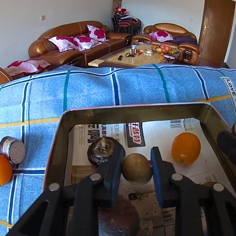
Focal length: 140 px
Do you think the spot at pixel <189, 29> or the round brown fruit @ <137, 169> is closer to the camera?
The round brown fruit @ <137, 169>.

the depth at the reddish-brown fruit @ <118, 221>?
0.073 metres from the camera.

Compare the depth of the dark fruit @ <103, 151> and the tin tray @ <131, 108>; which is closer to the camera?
The dark fruit is in front.

